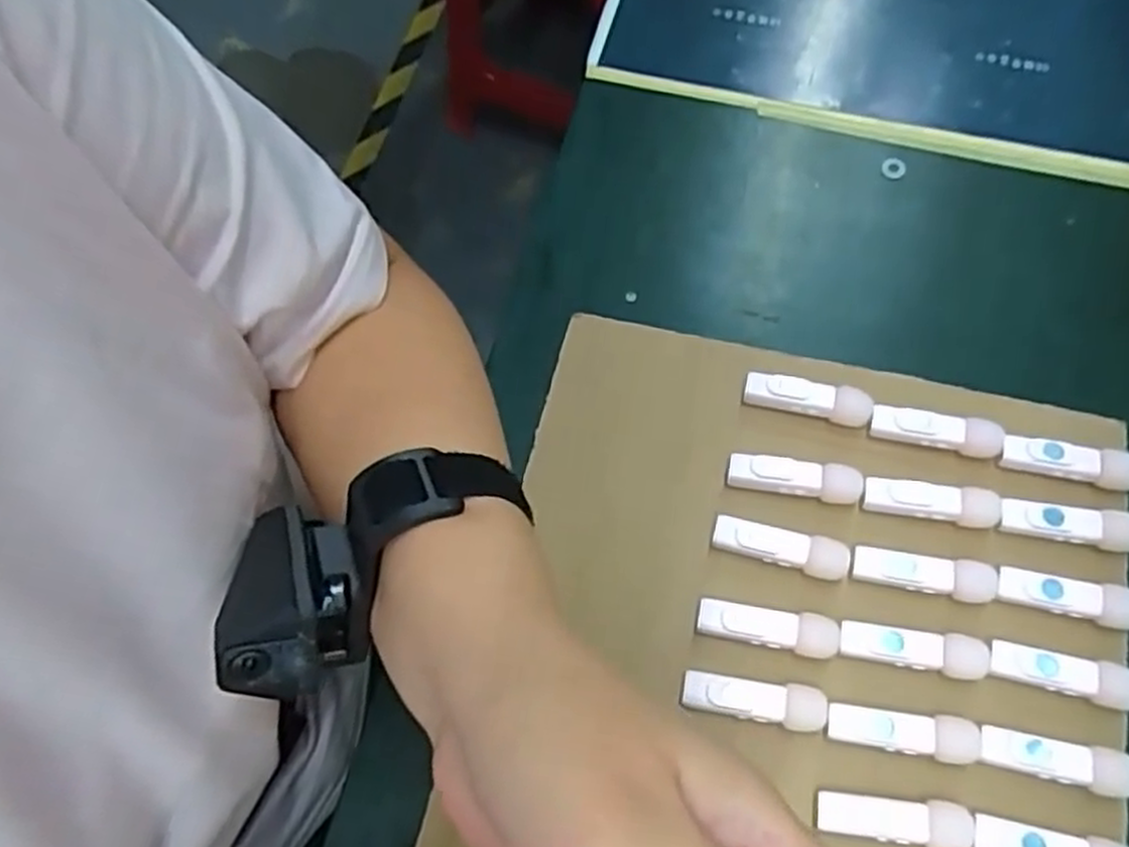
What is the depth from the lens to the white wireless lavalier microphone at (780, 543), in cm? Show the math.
Opposite edges: (713, 531), (849, 565)
Actual size parallel to the image plane ≈ 6.7 cm
Size in pixels = √((849 - 713)² + (565 - 531)²) = 140 px
Focal length ≈ 800 px
Distance = focal length × actual size / size in pixels = 800 × 6.7 / 140 = 38.3 cm
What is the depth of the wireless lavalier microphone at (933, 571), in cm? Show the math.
Opposite edges: (853, 558), (998, 587)
Actual size parallel to the image plane ≈ 7.0 cm
Size in pixels = √((998 - 853)² + (587 - 558)²) = 148 px
Distance = focal length × actual size / size in pixels = 800 × 7.0 / 148 = 37.8 cm
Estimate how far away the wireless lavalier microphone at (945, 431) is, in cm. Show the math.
Opposite edges: (870, 417), (1003, 443)
Actual size parallel to the image plane ≈ 6.9 cm
Size in pixels = √((1003 - 870)² + (443 - 417)²) = 136 px
Distance = focal length × actual size / size in pixels = 800 × 6.9 / 136 = 40.6 cm
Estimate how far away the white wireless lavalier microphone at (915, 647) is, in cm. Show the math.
Opposite edges: (840, 636), (990, 662)
Actual size parallel to the image plane ≈ 6.9 cm
Size in pixels = √((990 - 840)² + (662 - 636)²) = 152 px
Distance = focal length × actual size / size in pixels = 800 × 6.9 / 152 = 36.3 cm
